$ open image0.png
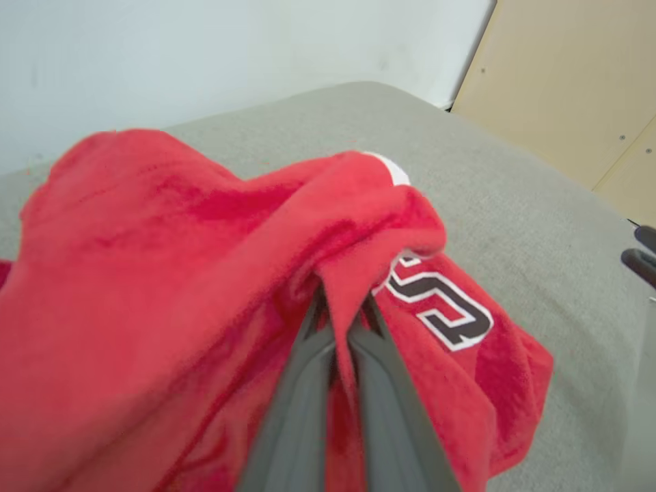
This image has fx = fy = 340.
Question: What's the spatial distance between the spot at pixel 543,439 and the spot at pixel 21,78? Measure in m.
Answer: ~0.568 m

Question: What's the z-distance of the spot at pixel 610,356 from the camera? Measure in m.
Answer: ~0.229 m

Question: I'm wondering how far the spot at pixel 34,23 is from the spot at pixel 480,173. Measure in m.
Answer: ~0.498 m

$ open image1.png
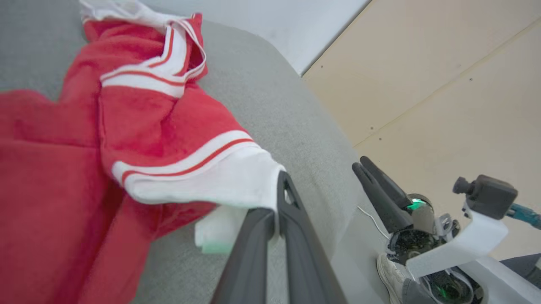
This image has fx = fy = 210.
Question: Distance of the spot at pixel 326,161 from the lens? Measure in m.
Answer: ~0.372 m

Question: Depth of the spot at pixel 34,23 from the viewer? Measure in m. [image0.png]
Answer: ~0.334 m

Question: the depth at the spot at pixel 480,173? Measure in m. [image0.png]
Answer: ~0.358 m

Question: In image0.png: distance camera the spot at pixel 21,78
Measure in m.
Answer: ~0.355 m

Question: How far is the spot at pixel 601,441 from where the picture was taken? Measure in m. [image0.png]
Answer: ~0.190 m

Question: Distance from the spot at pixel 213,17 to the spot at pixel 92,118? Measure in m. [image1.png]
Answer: ~0.572 m

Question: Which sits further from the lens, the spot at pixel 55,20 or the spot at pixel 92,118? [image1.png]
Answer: the spot at pixel 55,20

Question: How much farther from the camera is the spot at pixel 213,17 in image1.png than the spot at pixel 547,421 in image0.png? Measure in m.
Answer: 0.417 m

